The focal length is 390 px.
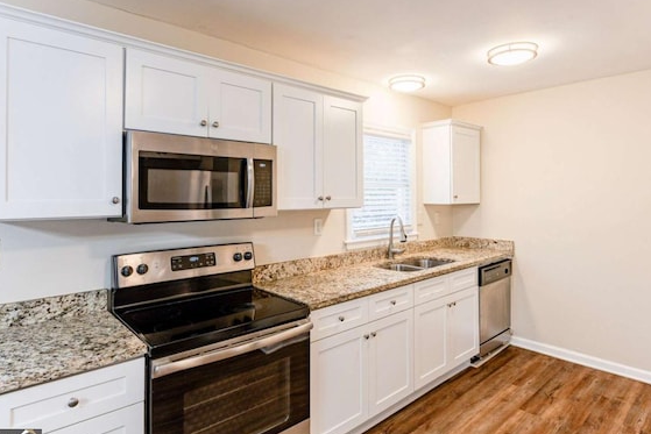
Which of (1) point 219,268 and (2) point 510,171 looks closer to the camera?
(1) point 219,268

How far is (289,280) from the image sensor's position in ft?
8.54

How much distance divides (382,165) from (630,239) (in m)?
2.10

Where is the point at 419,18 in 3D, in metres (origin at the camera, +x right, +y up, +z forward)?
(0.53, 1.12, 2.12)

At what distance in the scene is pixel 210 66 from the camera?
1969 mm

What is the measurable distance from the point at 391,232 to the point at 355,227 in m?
0.37

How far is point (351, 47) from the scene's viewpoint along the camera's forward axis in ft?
8.31

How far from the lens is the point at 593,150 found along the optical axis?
321cm

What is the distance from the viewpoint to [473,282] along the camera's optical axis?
3.22 m

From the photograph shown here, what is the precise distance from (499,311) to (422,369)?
1.24 m

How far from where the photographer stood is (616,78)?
10.0 feet

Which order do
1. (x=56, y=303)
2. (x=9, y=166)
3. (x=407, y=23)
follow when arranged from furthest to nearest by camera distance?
(x=407, y=23) > (x=56, y=303) > (x=9, y=166)

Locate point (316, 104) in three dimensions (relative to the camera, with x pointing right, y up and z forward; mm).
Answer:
(-57, 716, 2436)

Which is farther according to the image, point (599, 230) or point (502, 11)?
point (599, 230)

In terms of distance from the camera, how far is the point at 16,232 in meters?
1.78

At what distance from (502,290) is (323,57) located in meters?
2.63

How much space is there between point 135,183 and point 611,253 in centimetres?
356

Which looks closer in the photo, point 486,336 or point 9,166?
point 9,166

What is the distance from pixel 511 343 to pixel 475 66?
2670mm

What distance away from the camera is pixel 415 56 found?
2698 millimetres

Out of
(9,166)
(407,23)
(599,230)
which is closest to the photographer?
(9,166)

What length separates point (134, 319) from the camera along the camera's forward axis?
1.82 m

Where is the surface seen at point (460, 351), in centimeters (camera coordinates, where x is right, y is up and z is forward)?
(109, -108, 311)
